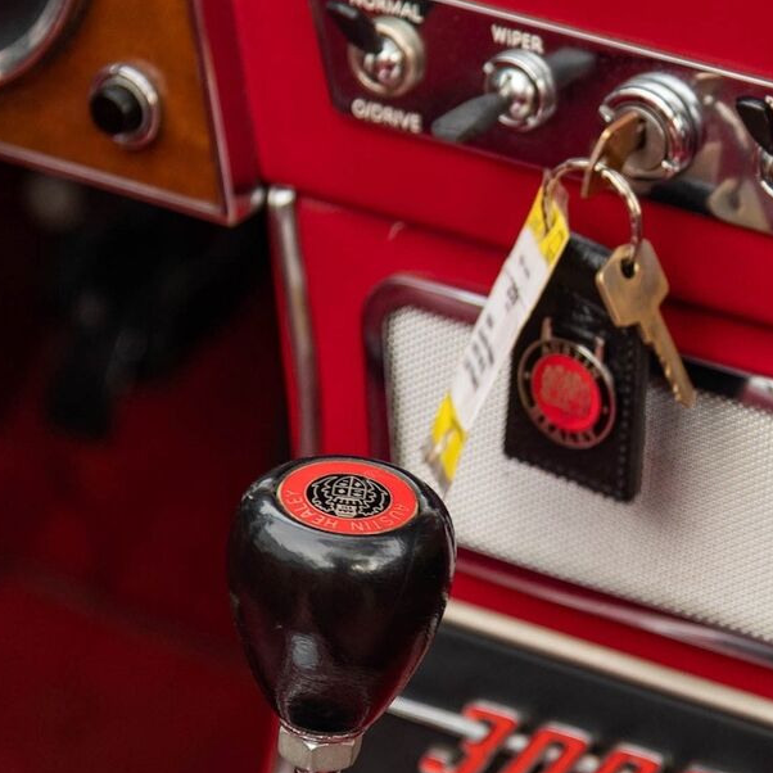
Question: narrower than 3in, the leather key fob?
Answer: Yes.

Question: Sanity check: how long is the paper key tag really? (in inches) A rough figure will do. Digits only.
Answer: 3

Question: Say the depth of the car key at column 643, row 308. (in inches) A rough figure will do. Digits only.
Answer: 33

